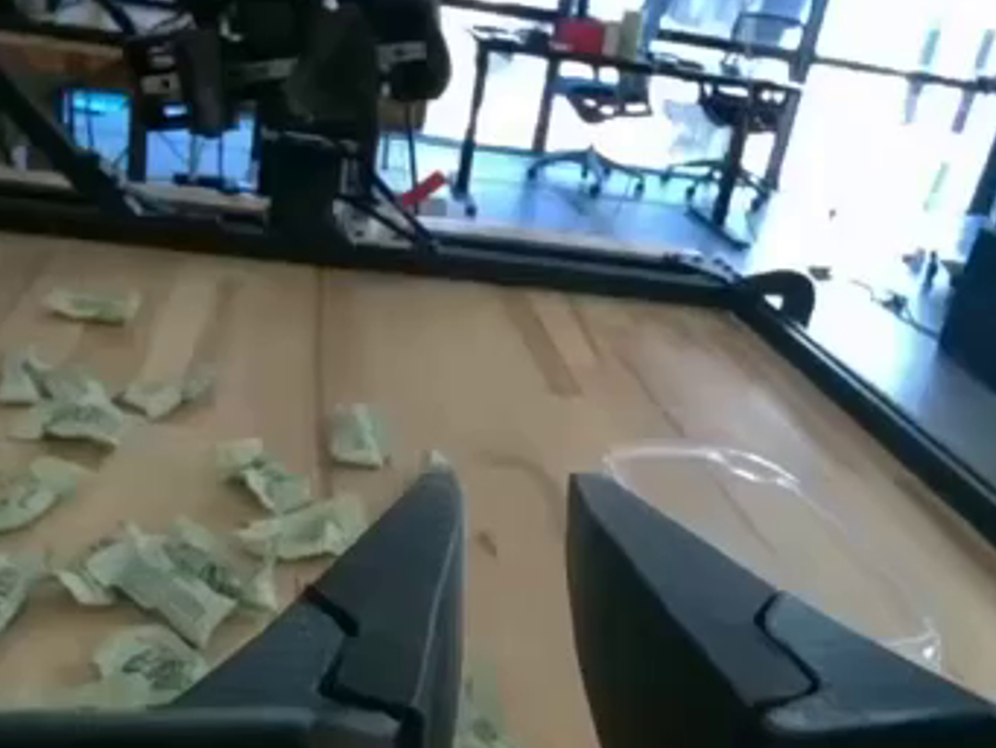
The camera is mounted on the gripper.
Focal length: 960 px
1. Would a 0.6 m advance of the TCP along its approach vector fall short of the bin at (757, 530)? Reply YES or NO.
NO
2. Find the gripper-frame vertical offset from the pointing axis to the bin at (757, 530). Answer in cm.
down: 18.5 cm
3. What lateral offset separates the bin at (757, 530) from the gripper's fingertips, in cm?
right: 14.4 cm
